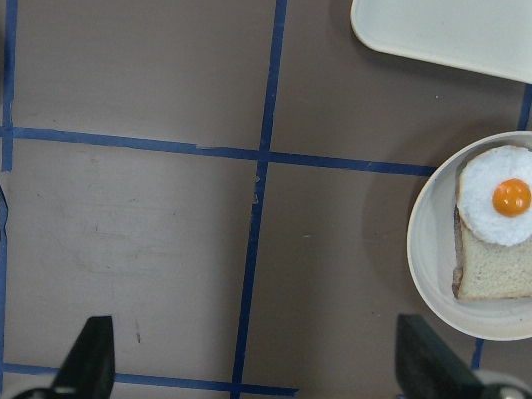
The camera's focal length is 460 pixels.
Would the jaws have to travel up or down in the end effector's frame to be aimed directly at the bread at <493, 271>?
Move the gripper down.
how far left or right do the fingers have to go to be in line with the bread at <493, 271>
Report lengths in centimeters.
It comes to 25.1 cm right.
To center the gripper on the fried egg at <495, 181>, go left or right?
Going by the photo, right.
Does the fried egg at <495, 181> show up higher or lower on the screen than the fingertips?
The fried egg at <495, 181> is higher in the camera image.
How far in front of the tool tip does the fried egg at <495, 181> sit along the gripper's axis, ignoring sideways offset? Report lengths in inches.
Roughly 10.1 in ahead of the tips.
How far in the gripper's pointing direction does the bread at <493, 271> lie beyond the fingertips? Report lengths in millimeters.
269 mm forward.
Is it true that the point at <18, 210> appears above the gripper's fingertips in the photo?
Yes.
